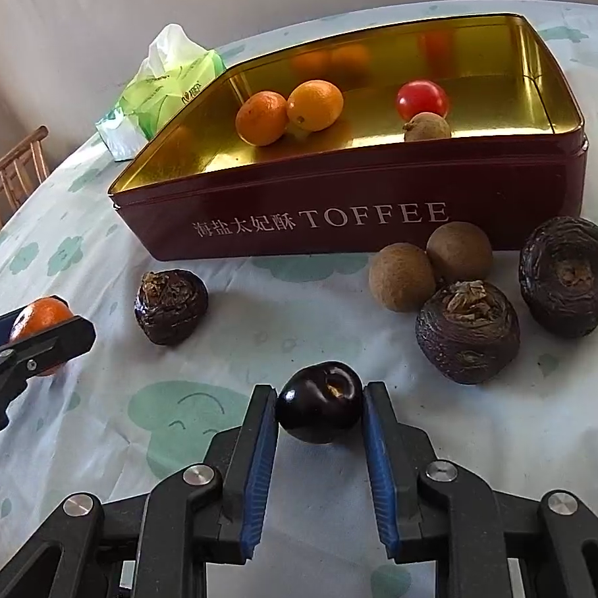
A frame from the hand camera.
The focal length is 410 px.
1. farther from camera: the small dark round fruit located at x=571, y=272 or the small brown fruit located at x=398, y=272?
The small brown fruit.
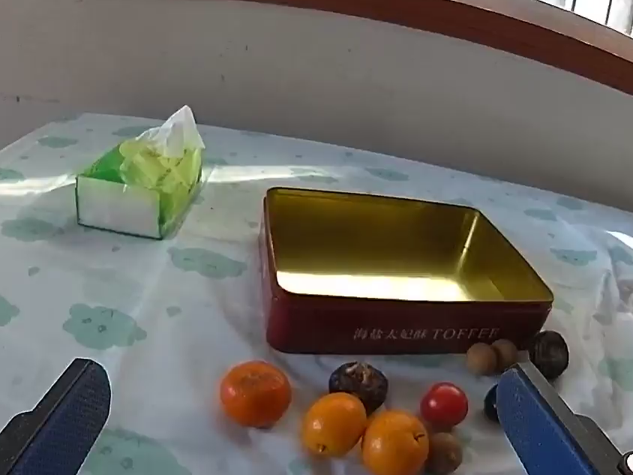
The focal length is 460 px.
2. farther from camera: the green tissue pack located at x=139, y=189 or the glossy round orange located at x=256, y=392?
The green tissue pack.
